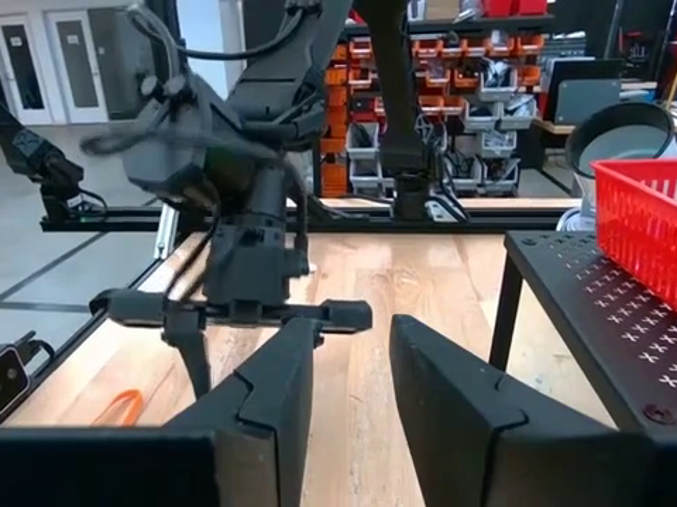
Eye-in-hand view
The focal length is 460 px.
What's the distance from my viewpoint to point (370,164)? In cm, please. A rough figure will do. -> 248 cm
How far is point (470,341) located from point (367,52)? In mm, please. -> 2166 mm
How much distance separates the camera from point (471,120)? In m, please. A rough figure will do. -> 2.15 m
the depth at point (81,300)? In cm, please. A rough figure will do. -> 222 cm
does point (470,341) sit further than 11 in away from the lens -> yes
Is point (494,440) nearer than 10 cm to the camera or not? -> yes
